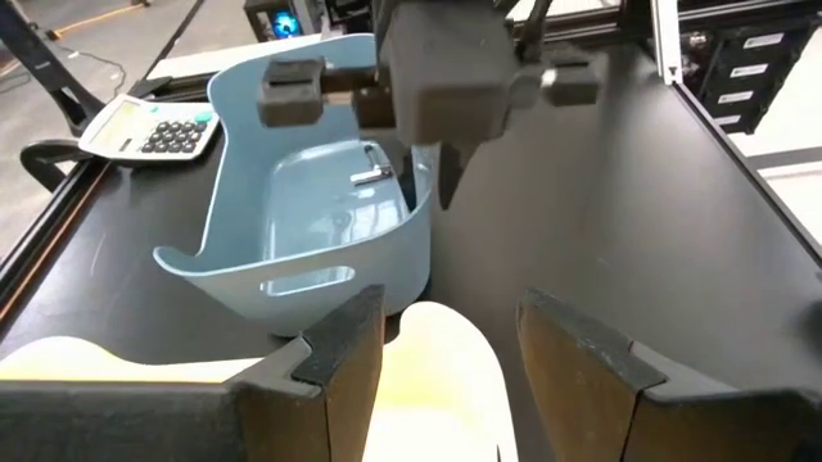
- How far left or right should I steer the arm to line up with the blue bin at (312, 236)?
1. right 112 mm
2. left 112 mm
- 2. left 112 mm
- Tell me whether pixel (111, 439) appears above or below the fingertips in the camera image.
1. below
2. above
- 1. below
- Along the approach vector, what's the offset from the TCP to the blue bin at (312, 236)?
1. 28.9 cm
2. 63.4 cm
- 1. 28.9 cm
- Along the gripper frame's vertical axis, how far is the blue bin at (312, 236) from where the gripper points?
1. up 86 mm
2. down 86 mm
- 2. down 86 mm
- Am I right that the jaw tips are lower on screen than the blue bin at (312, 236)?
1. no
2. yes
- 2. yes
